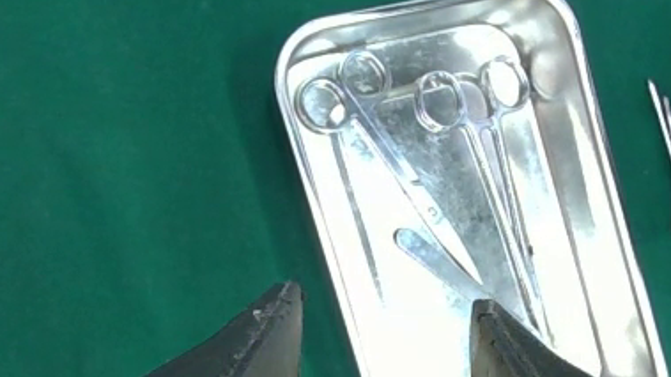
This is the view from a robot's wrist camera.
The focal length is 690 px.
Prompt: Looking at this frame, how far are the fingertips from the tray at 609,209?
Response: 24.2 cm away.

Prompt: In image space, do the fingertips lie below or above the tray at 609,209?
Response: The fingertips appear below the tray at 609,209 in the camera image.

